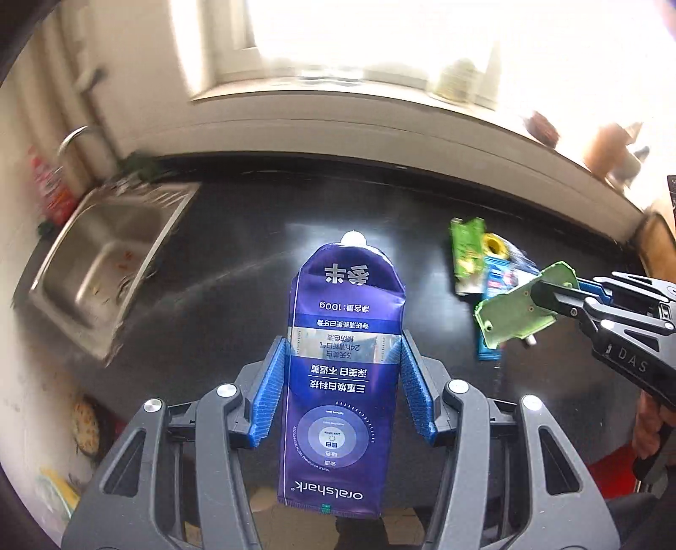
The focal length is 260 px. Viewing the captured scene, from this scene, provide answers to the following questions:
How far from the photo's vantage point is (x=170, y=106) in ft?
1.208

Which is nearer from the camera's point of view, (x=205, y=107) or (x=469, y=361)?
(x=469, y=361)

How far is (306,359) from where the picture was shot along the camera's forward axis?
110 millimetres

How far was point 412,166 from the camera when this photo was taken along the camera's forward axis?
0.439 m

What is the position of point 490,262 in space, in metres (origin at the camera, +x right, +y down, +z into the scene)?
(0.212, -0.019, 0.320)

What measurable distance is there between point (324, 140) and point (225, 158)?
215 millimetres

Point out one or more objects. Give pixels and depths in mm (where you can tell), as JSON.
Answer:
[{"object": "black counter", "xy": [237, 262], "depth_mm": 367}, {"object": "purple toothpaste tube", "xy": [343, 381], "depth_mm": 105}, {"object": "steel sink", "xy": [110, 262]}]

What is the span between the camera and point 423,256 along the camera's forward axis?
1.255 ft

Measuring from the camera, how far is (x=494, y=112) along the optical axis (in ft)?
1.157

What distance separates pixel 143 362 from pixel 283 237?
28.7 cm

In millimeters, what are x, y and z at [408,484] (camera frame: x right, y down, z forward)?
(78, 234, 216)

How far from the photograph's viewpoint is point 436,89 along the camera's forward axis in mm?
335

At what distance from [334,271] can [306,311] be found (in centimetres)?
2.2

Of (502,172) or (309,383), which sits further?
(502,172)

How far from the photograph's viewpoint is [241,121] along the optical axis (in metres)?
0.404

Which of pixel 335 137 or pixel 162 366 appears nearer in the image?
pixel 162 366

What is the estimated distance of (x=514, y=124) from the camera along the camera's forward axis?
0.333m

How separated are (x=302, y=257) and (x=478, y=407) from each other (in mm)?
333
